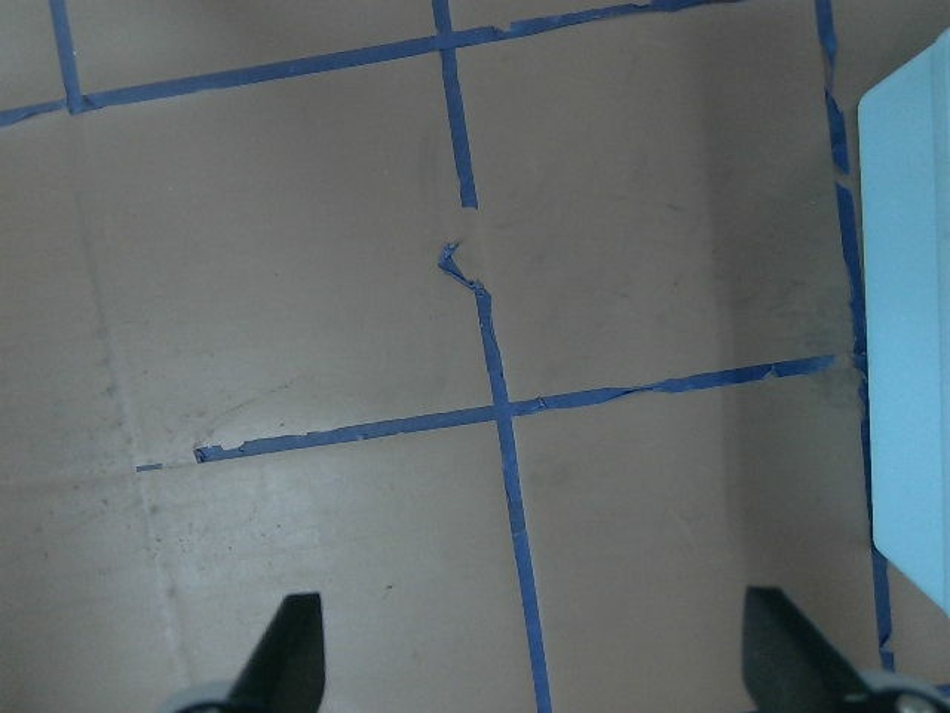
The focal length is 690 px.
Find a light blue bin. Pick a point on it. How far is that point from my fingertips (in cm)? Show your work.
Where the fingertips would meet: at (530, 610), depth: about 16.0 cm
Light blue bin: at (906, 112), depth: about 38.8 cm
Forward = object depth - fingertip depth = 38.8 - 16.0 = 22.8 cm
Right of the fingertips: about 22.9 cm
Down from the fingertips: about -19.6 cm
Total distance = sqrt(forward^2 + right^2 + down^2) = sqrt(22.8^2 + 22.9^2 + (-19.6)^2) = 37.8 cm
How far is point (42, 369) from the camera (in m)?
0.461
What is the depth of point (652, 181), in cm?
44.1
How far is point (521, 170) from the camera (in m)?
0.442
